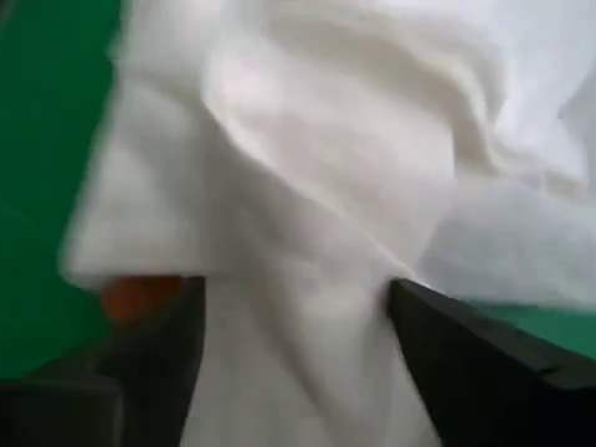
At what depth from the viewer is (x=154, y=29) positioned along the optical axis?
0.383 feet

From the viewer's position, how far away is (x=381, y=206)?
0.394 ft

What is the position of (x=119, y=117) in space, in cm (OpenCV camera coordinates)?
(-5.3, -3.2, 11.6)

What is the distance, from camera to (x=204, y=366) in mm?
118

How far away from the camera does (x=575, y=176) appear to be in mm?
143

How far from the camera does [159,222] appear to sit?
0.380 feet

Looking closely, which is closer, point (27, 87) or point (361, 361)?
point (361, 361)

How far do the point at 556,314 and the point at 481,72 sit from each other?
83 millimetres

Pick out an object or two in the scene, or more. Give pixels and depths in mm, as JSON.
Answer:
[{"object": "rust-orange towel", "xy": [138, 296], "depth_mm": 115}]

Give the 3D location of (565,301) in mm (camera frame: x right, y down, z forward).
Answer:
(84, 24, 132)

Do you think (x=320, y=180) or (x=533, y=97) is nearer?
(x=320, y=180)

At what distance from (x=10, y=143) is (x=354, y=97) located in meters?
0.137

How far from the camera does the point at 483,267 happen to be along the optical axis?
131 millimetres

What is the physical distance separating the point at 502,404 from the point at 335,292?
0.052m

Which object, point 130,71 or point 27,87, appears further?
point 27,87

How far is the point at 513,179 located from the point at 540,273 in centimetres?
3.1

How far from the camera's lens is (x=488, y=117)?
0.434 feet

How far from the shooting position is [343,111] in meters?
0.121
